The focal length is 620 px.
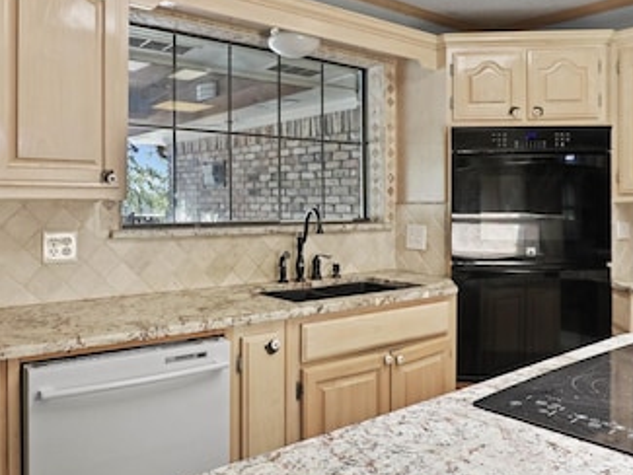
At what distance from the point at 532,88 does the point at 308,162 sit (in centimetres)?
122

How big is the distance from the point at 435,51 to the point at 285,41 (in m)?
0.97

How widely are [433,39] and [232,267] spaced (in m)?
1.62

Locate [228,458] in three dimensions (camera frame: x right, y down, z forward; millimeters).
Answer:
(-296, 732, 2105)

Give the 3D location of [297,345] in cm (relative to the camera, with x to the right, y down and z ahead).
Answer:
(-8, 39, 231)

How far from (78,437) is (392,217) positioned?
2.17m

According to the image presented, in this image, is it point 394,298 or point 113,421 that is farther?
point 394,298

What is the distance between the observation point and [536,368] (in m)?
1.38

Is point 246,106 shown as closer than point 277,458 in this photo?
No

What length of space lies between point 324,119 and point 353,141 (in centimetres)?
23

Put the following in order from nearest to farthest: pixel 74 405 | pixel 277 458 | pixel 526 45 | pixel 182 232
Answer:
pixel 277 458, pixel 74 405, pixel 182 232, pixel 526 45

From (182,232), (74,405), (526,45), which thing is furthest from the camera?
(526,45)

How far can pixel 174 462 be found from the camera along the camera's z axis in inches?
77.2

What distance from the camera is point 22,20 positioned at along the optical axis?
6.17 feet

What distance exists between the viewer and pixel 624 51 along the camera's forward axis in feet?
10.3

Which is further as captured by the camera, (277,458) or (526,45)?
(526,45)

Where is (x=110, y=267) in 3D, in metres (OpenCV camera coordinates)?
(-0.82, 0.12, 2.43)

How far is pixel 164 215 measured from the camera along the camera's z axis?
267 cm

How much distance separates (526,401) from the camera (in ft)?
3.82

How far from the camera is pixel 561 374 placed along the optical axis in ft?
4.38

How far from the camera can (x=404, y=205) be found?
11.5 feet

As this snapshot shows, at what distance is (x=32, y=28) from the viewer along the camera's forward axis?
6.24 feet

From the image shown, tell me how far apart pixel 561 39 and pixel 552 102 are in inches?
12.8
